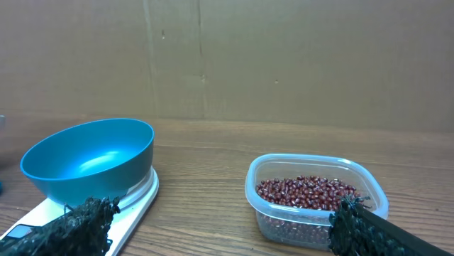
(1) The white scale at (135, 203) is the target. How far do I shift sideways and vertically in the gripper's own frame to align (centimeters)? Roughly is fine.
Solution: 13cm to the left; 16cm down
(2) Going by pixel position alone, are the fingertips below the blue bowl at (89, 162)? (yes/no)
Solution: Yes
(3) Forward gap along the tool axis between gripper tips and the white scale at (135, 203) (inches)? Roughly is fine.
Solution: Roughly 7in
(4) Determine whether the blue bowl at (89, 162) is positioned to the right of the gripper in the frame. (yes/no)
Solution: No
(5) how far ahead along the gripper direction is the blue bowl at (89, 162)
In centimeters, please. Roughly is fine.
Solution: Roughly 25cm
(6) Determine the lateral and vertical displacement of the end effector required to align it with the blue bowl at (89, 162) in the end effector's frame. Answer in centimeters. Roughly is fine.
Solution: 23cm to the left; 14cm down
